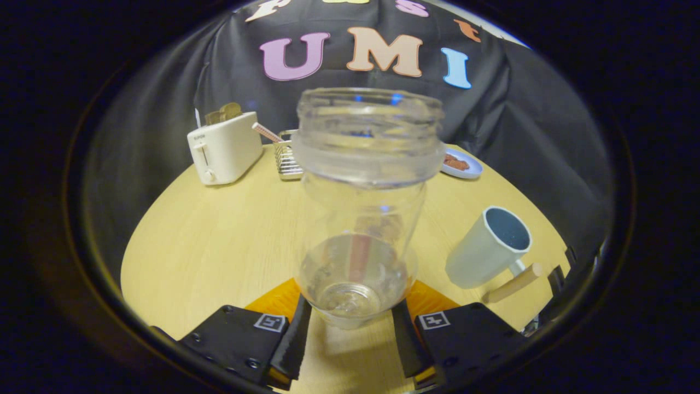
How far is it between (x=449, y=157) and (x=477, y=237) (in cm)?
41.8

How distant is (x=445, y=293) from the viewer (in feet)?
0.555

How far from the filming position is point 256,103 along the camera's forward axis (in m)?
0.515

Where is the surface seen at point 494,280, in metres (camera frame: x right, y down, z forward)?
(0.197, 0.124, 0.172)

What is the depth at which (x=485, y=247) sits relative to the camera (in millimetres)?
137

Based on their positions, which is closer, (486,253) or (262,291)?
(486,253)

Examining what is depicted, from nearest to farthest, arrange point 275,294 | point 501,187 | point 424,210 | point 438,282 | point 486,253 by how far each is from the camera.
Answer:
1. point 275,294
2. point 486,253
3. point 438,282
4. point 424,210
5. point 501,187

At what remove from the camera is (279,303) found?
89 millimetres

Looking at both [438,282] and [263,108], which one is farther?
[263,108]

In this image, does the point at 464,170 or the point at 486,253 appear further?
the point at 464,170

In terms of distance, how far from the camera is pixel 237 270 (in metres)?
0.175

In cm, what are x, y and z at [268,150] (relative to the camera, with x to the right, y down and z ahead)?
(-26.8, -19.0, 48.9)

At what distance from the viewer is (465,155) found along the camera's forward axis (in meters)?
0.488

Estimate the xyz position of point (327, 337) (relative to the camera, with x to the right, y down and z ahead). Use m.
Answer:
(-0.027, 0.147, 0.124)

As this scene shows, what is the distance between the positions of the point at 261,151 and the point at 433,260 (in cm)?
51.1

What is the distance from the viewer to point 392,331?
133mm

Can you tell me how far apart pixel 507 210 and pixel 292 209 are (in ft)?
1.014

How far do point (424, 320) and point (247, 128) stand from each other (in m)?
0.481

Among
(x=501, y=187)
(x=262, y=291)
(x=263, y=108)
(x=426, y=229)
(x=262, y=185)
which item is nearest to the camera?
(x=262, y=291)

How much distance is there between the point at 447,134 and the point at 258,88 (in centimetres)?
85.6

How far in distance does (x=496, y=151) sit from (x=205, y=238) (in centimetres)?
129.3

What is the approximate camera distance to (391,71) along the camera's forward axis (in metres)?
0.509

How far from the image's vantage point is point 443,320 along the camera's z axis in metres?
0.061
